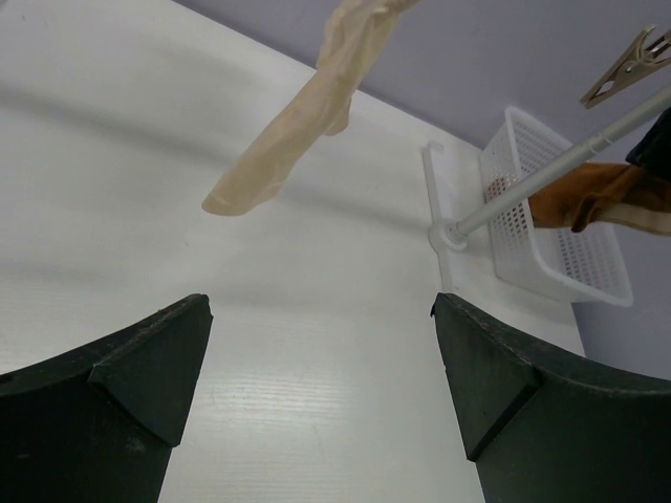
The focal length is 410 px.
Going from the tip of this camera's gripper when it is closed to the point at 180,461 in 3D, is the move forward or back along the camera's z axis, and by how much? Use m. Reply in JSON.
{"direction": "forward", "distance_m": 0.205}

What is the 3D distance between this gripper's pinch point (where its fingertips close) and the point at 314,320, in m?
0.334

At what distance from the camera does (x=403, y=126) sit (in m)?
0.728

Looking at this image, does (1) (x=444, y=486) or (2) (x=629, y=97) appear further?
(2) (x=629, y=97)

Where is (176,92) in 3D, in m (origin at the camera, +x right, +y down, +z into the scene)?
(-0.200, -0.204, 0.504)

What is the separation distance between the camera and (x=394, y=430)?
18.76 inches

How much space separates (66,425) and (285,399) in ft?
1.218

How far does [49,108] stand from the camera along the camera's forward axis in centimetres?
41.5

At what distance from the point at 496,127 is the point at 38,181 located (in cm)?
74.4

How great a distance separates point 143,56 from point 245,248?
10.83 inches

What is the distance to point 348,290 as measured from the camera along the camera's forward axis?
0.522 metres

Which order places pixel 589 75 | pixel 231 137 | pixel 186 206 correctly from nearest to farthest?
pixel 186 206
pixel 231 137
pixel 589 75

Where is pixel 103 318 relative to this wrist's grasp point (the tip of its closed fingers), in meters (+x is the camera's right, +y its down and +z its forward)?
(-0.206, 0.038, 0.217)

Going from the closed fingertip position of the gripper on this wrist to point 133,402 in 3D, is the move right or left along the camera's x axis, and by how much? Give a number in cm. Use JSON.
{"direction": "left", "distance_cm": 4.2}

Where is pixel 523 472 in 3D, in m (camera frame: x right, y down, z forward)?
(0.038, 0.044, 0.082)

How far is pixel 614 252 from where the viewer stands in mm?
741

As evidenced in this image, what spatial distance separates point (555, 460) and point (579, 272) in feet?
2.707

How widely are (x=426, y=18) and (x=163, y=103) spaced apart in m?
0.393

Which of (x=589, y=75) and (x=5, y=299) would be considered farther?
(x=589, y=75)

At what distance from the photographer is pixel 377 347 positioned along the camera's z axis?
51.1 cm

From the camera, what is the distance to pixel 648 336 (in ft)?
2.326

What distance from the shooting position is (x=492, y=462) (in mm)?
99

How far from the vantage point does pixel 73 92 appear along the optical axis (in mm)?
435

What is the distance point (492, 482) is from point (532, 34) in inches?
27.63

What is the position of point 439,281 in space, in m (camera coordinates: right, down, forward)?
(0.152, 0.036, 0.616)

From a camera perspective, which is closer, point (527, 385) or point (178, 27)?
point (527, 385)

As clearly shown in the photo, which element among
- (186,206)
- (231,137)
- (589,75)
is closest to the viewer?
(186,206)
